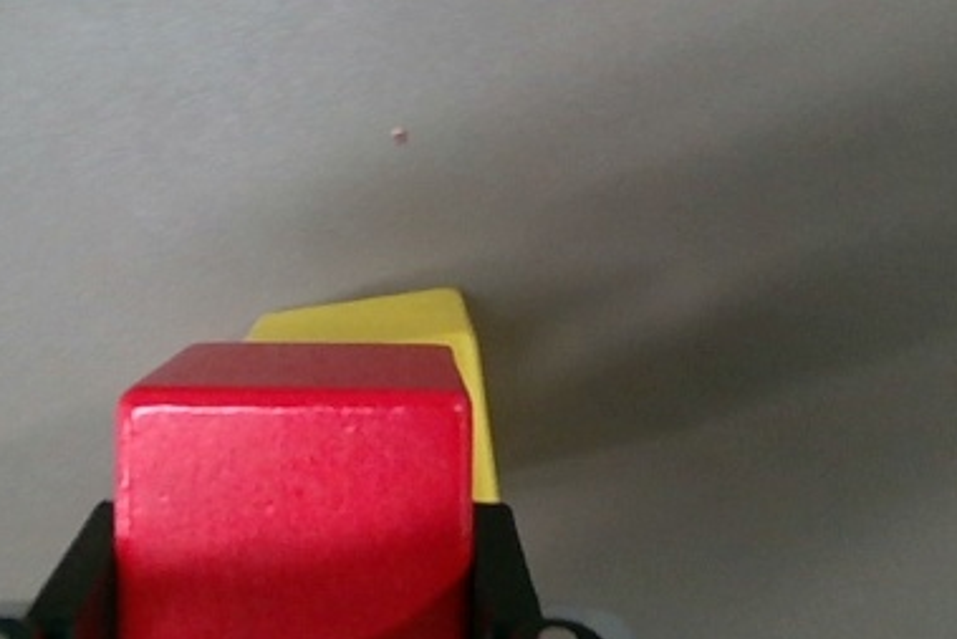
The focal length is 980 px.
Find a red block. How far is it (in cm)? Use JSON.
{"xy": [291, 541], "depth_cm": 13.3}
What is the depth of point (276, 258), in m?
0.24
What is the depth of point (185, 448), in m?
0.13
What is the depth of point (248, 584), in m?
0.13
